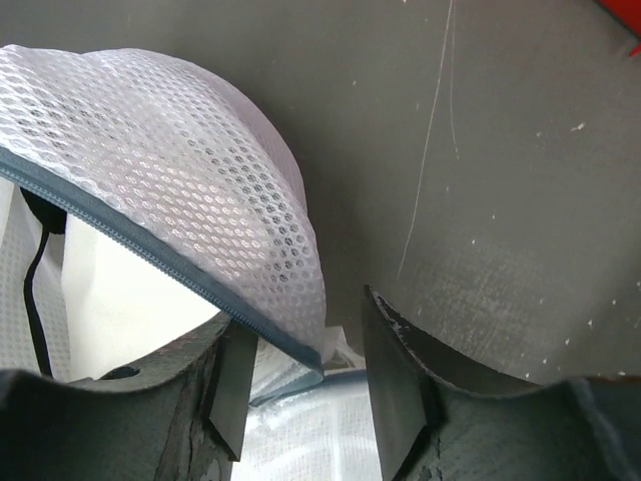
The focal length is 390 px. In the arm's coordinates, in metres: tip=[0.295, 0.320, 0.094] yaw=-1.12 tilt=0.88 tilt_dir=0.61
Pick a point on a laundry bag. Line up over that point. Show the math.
Laundry bag: at (165, 175)
Where the gripper would land: (310, 297)
Error right in the picture: about -0.027 m
Error up in the picture: about 0.038 m
Picture right, in the arm's axes = (cos(yaw), sin(yaw)) = (cos(-1.12), sin(-1.12)) = (0.436, -0.900)
Picture up, in the arm's axes = (-sin(yaw), cos(yaw)) = (0.900, 0.436)
Move = error right * picture right + error up * picture up = -0.027 * (0.436, -0.900) + 0.038 * (0.900, 0.436) = (0.022, 0.041) m
Target = tip + move = (0.295, 0.320) + (0.022, 0.041) = (0.317, 0.361) m
Distance to move = sqrt(0.022^2 + 0.041^2) = 0.047 m
Lined up already (within 0.02 m)? 0.047 >= 0.02, so no
